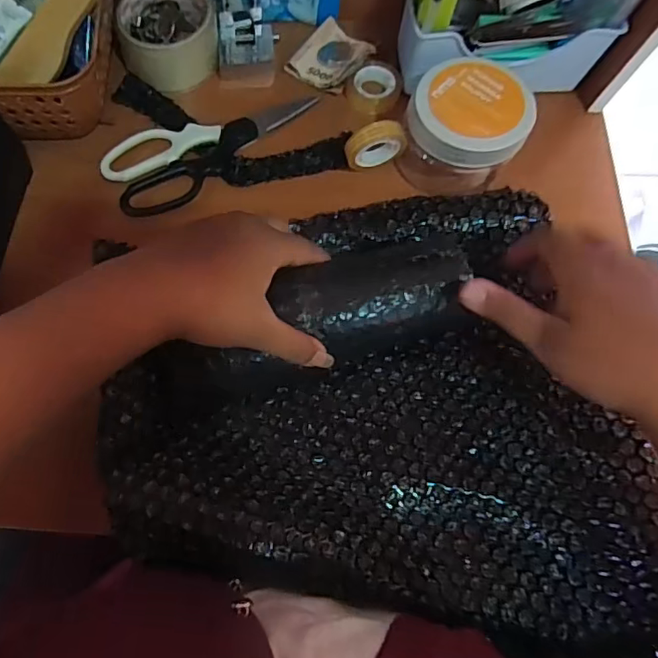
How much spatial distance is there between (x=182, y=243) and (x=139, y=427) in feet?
0.429

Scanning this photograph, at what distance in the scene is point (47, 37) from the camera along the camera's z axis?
0.388 meters

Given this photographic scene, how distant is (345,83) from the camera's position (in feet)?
1.555

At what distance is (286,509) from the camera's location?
33.8 cm

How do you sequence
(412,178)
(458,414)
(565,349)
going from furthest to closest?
(412,178) → (458,414) → (565,349)

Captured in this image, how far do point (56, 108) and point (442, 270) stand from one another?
0.310m

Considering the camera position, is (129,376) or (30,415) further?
(129,376)

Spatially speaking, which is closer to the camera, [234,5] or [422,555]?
[422,555]

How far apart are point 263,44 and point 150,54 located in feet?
0.415

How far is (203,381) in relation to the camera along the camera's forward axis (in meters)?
0.372

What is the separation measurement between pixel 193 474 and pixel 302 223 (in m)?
0.210

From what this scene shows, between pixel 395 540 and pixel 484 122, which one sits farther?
pixel 484 122

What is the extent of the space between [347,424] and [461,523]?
0.313 ft

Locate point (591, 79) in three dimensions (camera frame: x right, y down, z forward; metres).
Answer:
(0.214, -0.210, 0.487)

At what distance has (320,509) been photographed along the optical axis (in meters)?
0.348

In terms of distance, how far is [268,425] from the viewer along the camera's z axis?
0.373 metres

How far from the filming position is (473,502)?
14.73 inches

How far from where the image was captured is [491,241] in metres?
0.429

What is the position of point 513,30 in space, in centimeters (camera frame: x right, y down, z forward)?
(13.9, -23.4, 44.3)

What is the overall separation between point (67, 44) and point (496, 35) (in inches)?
13.34

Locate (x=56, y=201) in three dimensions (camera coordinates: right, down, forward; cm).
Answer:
(-22.2, -10.4, 39.4)

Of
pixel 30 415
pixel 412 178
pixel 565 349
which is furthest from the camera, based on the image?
pixel 412 178

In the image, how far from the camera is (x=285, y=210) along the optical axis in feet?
1.414
